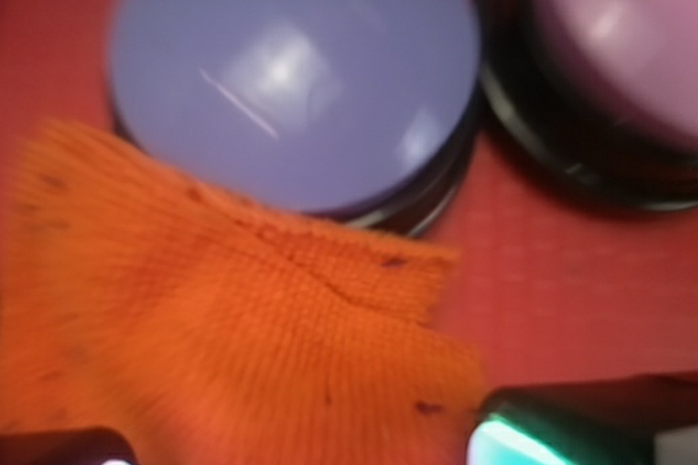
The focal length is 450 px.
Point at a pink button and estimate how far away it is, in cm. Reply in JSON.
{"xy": [652, 47], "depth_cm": 8.2}
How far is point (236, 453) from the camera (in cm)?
7.1
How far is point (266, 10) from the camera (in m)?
0.083
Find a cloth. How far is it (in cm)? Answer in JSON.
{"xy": [269, 414], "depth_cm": 7.2}
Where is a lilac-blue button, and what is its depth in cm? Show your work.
Location: (296, 80)
Opposite edges: (111, 100), (473, 100)
Size in the image = 473 - 111 = 362 px
Real size ≈ 7.0 cm
Distance from the camera = focal length * real size / size in the image = 450 * 7.0 / 362 = 8.7 cm
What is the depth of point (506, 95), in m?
0.100
